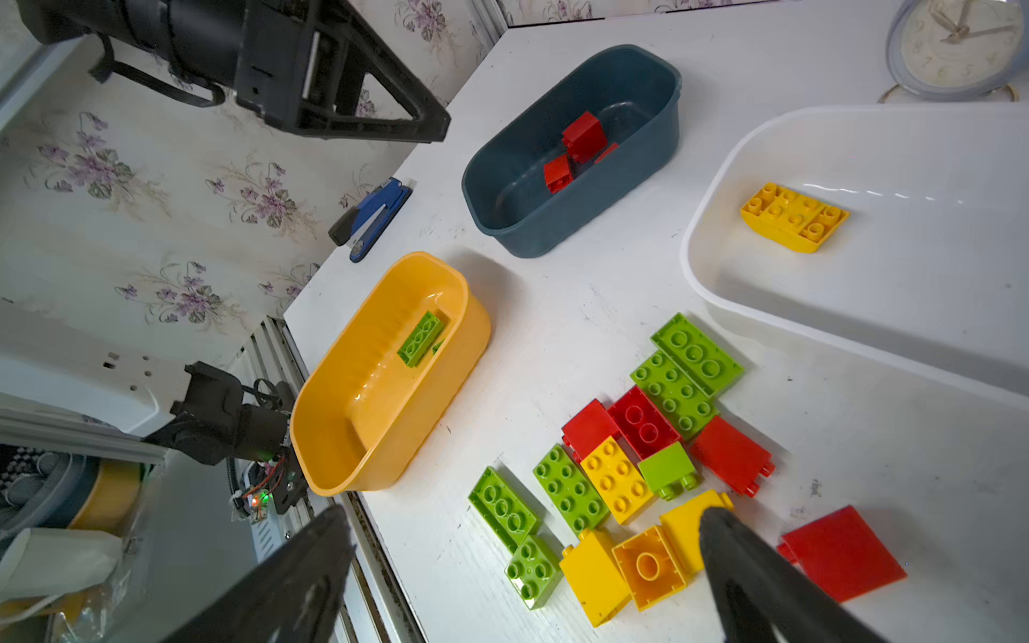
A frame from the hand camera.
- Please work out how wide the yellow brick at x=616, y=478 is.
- 0.031 m
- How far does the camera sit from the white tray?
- 0.238 m
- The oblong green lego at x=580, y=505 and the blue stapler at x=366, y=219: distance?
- 0.544 m
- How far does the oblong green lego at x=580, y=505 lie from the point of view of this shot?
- 0.274 m
